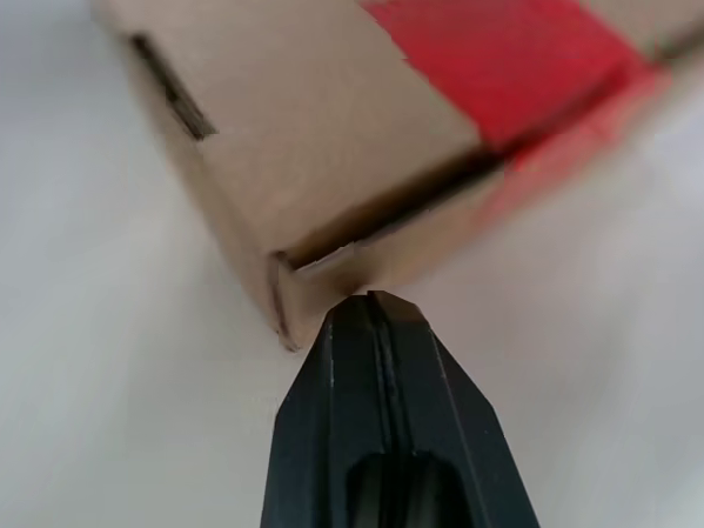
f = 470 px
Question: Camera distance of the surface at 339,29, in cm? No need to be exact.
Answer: approx. 9 cm

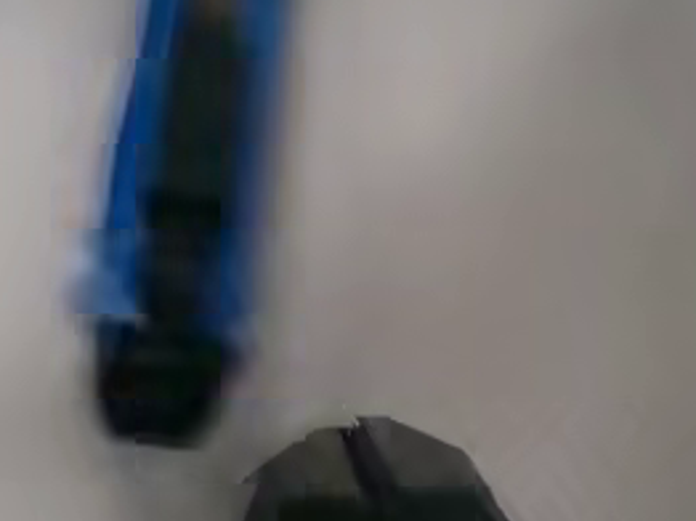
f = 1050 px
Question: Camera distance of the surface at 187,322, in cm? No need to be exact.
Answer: approx. 10 cm

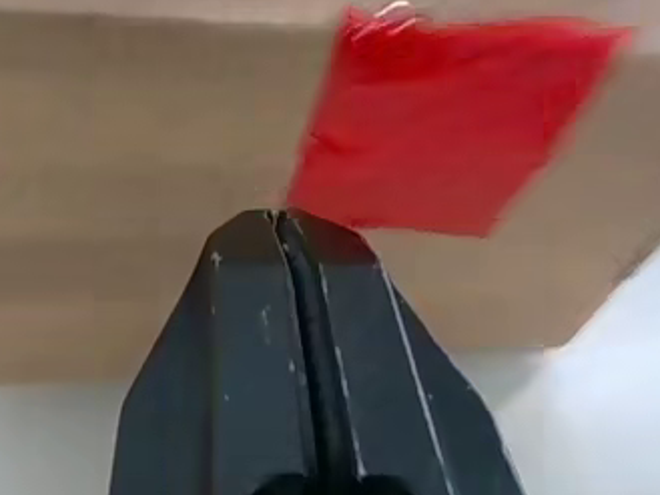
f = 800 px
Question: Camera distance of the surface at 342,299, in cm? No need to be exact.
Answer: approx. 7 cm

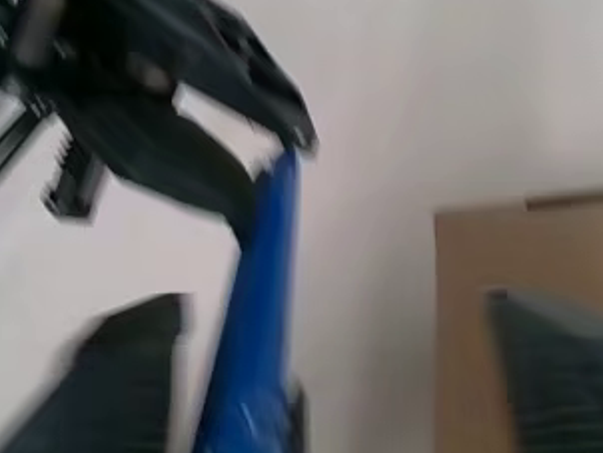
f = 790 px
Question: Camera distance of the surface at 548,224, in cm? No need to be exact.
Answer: approx. 22 cm

